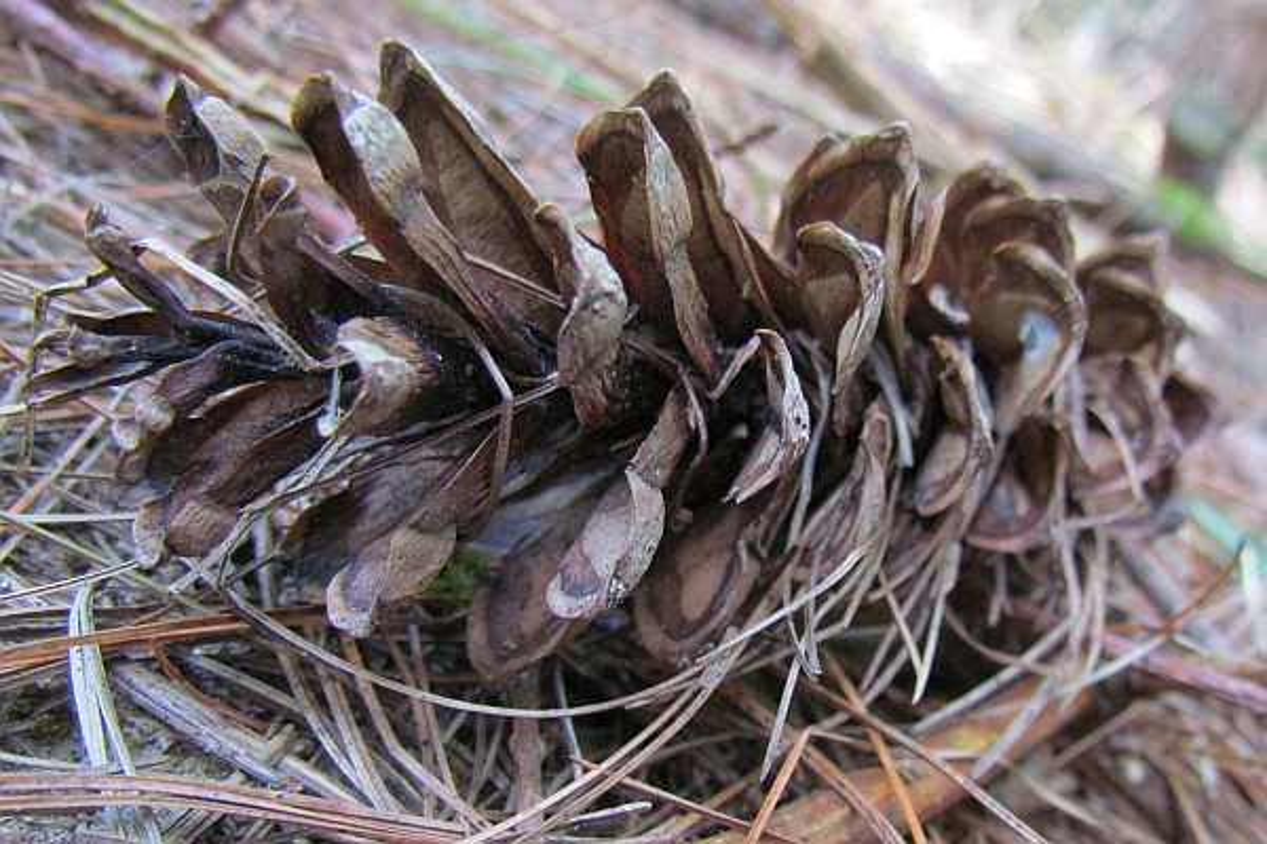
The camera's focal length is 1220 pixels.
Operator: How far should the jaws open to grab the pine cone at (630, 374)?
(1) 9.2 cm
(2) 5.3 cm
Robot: (2) 5.3 cm
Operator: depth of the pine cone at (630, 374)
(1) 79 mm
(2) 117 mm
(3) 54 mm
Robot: (2) 117 mm
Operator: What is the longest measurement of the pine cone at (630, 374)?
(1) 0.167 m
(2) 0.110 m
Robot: (2) 0.110 m
